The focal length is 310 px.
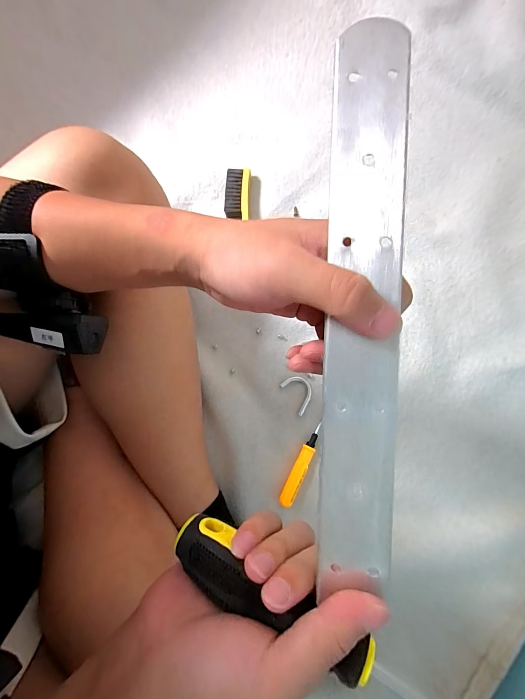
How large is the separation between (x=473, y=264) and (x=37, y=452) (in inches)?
22.97

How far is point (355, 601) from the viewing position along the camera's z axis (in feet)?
0.45

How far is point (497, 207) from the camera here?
1.393ft

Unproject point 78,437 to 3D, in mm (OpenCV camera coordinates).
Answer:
(-176, 85, 298)

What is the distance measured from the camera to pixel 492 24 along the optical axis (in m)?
0.45

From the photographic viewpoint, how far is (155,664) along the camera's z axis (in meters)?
0.14

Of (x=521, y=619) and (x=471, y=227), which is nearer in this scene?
(x=521, y=619)

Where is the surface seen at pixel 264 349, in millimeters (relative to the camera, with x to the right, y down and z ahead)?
(3, 0, 381)

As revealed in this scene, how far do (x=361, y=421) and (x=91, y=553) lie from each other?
0.24m

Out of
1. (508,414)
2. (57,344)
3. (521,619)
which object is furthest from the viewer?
(508,414)

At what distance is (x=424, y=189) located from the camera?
1.407ft

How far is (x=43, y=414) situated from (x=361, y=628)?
0.32m

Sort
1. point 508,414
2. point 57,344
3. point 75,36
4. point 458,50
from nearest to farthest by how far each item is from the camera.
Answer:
point 57,344 < point 508,414 < point 75,36 < point 458,50

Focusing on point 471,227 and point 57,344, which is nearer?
point 57,344

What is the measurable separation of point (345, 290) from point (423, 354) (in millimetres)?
301

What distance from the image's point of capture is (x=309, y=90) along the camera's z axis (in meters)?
0.45

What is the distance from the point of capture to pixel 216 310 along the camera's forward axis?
393mm

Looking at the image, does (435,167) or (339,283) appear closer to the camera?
(339,283)

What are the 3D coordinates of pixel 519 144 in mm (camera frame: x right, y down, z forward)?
(371, -296, 450)

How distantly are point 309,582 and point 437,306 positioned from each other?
358mm

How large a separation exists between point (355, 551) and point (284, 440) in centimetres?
21.5

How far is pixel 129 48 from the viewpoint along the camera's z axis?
0.44m

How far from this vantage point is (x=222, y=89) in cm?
45.9
